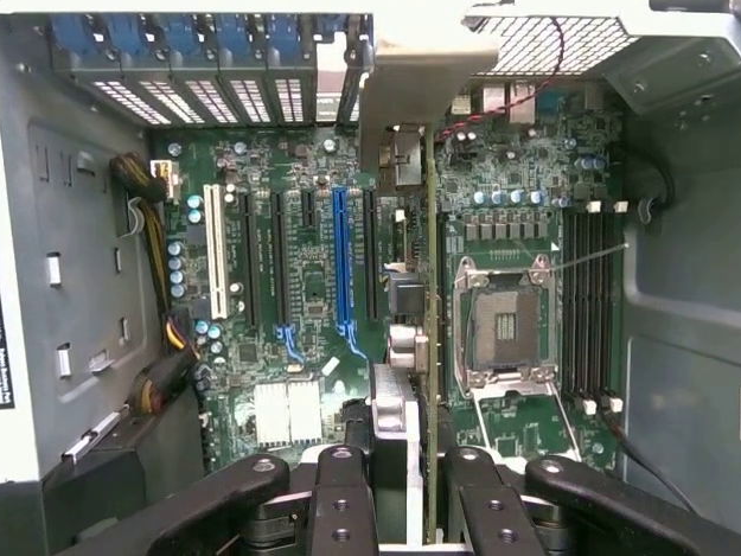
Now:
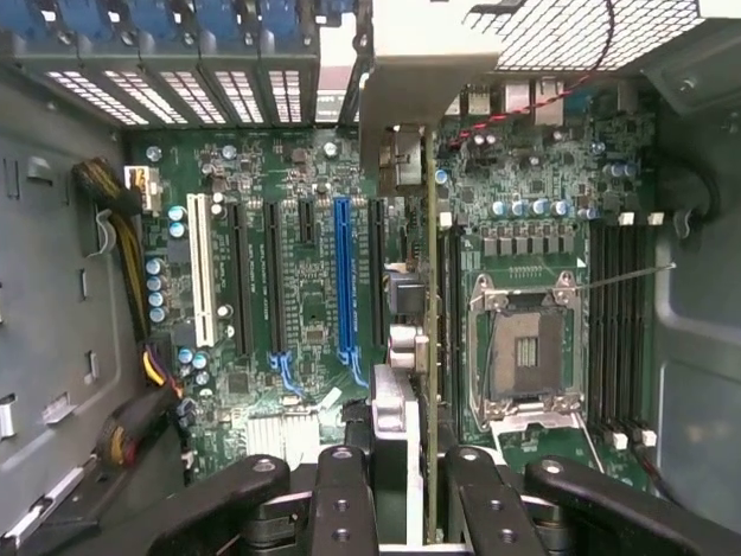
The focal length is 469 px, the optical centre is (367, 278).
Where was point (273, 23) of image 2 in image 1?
[278, 41]
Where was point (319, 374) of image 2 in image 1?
[319, 344]
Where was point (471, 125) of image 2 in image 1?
[454, 123]
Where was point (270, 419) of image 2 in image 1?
[276, 384]
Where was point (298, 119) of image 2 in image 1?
[300, 119]
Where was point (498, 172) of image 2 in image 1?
[479, 165]
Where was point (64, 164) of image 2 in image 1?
[103, 157]
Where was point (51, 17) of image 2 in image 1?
[100, 38]
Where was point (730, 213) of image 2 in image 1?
[683, 201]
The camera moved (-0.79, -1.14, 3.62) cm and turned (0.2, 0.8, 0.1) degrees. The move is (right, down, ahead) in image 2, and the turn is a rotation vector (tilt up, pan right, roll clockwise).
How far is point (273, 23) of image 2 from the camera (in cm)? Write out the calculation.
In image 1: (278, 41)
Lens distortion: small
Without the rotation = (278, 41) rotated by (-0.2, -0.8, -0.1) degrees = (271, 43)
Disparity in y = 43 − 23 = 20 px
Pixels from centre = 43 − 278 = -235 px
Depth = (focal length × move down − pixels from centre × move ahead) ÷ disparity = (469 × (-1.14) − (-235) × 3.62) ÷ 20 = (-534.66 − (-850.7)) ÷ 20 = 316.04 ÷ 20 = 15.8 cm
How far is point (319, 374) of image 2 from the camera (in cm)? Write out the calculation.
In image 1: (319, 344)
Lens distortion: small
Without the rotation = (319, 344) rotated by (-0.2, -0.8, -0.1) degrees = (312, 346)
Disparity in y = 346 − 374 = -28 px
Pixels from centre = 346 − 278 = 68 px
Depth = (focal length × move down − pixels from centre × move ahead) ÷ disparity = (469 × (-1.14) − 68 × 3.62) ÷ (-28) = (-534.66 − 246.16) ÷ (-28) = -780.82 ÷ (-28) = 27.9 cm
